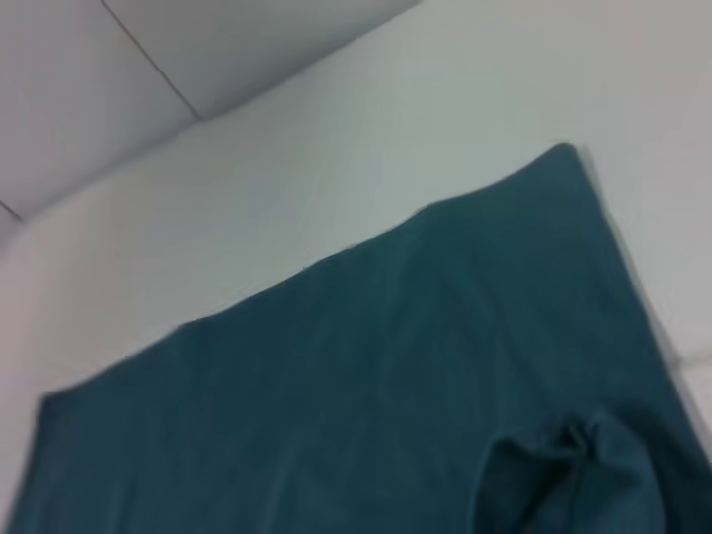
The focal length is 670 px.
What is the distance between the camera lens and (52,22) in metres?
0.808

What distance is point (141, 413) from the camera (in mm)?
525

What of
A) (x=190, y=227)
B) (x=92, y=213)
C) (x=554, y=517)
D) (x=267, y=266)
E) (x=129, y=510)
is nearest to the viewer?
(x=554, y=517)

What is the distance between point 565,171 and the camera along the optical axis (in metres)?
0.447

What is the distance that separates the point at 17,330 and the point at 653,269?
67.7 cm

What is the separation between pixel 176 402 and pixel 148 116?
51.8 cm

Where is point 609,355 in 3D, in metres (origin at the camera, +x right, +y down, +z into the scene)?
(0.123, 0.043, 0.339)

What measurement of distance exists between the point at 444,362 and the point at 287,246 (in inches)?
8.76

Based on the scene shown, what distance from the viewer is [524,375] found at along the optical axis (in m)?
0.356

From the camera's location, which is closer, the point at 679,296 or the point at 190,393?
the point at 679,296

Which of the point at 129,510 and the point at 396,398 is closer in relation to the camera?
the point at 396,398

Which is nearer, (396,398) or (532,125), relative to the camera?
(396,398)

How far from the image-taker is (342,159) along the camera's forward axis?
621 millimetres

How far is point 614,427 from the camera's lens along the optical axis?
30.0 centimetres

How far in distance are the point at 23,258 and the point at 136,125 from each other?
0.763 feet

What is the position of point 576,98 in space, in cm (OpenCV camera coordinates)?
(15.6, -12.5, 49.5)

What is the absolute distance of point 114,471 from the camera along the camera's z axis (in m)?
0.498

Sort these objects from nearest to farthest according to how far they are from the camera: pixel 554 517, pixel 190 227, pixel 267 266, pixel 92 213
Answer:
pixel 554 517, pixel 267 266, pixel 190 227, pixel 92 213

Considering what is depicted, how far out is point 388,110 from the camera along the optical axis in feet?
2.091

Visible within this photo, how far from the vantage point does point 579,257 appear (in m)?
0.392

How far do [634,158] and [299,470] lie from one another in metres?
0.280

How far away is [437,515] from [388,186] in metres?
0.288

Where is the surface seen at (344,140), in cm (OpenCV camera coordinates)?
(-1.8, -12.3, 64.4)
